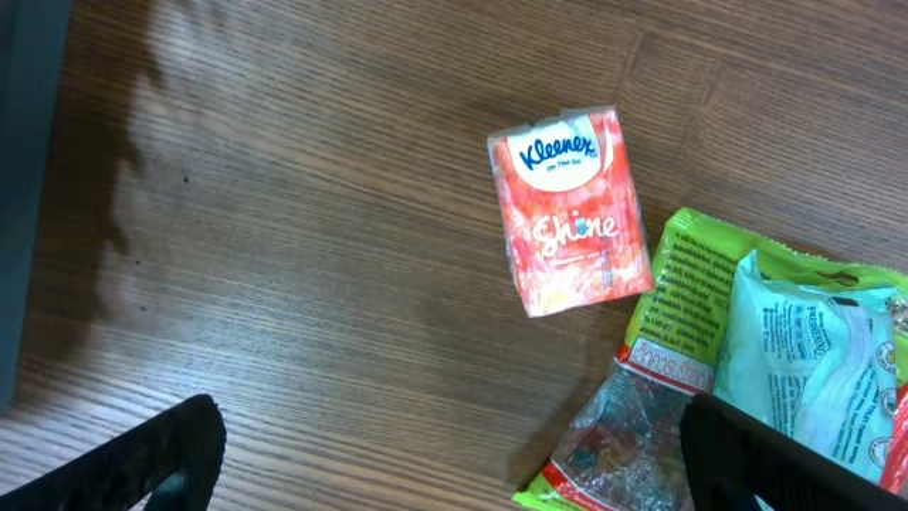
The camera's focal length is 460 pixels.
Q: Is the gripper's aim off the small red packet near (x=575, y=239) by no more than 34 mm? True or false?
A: False
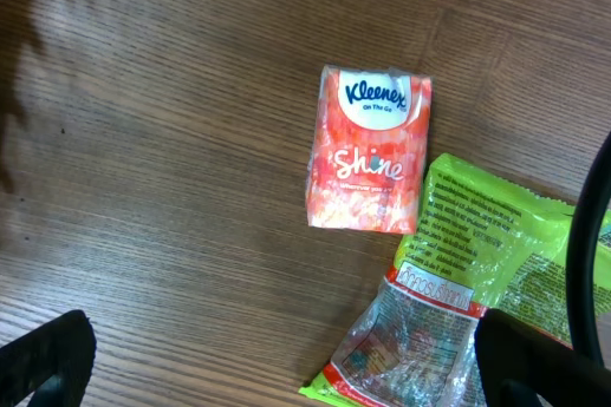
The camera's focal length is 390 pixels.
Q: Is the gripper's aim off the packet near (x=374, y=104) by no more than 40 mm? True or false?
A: False
